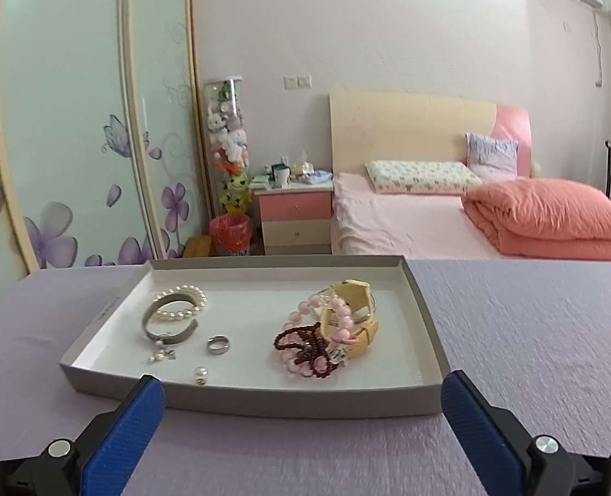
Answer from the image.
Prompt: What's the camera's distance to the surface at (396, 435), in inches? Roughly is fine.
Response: Depth: 8 inches.

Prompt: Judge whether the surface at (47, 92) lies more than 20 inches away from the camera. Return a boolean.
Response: True

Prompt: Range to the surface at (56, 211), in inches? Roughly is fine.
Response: Somewhere near 34 inches.

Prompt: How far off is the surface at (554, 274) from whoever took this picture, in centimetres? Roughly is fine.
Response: It's roughly 39 centimetres from the lens.

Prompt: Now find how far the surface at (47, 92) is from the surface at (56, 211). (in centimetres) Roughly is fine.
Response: I get 42 centimetres.

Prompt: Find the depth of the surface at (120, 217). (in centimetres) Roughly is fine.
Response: 127 centimetres from the camera.

